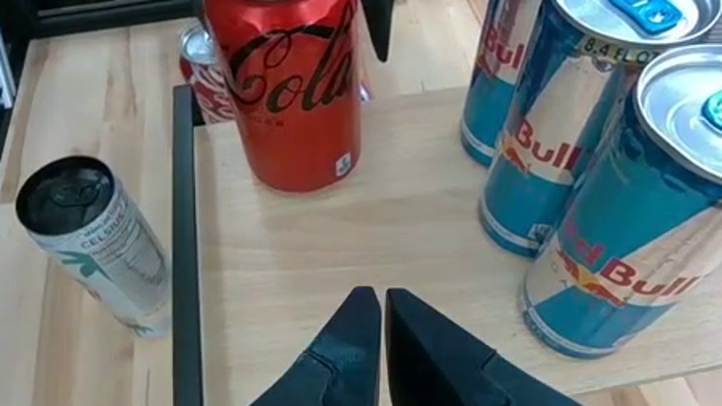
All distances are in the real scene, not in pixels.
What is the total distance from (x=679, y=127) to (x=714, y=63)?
31mm

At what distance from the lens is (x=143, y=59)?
1.890 feet

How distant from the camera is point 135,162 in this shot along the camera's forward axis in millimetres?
492

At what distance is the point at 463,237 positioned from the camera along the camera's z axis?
0.276 metres

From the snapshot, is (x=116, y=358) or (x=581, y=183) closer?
(x=581, y=183)

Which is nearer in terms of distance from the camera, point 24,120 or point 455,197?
point 455,197

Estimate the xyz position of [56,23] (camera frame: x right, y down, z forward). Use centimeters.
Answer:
(-35.6, -21.0, 59.6)

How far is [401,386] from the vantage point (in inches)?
3.41

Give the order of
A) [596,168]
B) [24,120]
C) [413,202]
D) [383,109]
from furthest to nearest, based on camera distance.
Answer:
[24,120] → [383,109] → [413,202] → [596,168]

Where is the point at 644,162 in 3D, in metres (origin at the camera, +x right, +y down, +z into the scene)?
(0.078, -0.011, 0.145)

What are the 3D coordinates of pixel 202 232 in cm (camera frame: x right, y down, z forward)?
(-8.6, 1.6, 27.6)

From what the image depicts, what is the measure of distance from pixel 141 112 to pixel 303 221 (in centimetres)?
33.2

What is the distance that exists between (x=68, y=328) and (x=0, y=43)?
33.6cm

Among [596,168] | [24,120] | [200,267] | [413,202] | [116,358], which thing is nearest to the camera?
[596,168]

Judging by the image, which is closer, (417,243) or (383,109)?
(417,243)

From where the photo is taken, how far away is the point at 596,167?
0.171m

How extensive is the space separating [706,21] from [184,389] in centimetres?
22.4

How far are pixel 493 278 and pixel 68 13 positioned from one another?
1.949 feet

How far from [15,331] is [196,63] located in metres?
0.258

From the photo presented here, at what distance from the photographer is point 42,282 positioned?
420 millimetres

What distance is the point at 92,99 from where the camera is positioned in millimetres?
541

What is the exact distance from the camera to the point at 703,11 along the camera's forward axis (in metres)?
0.171

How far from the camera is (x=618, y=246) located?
168 millimetres
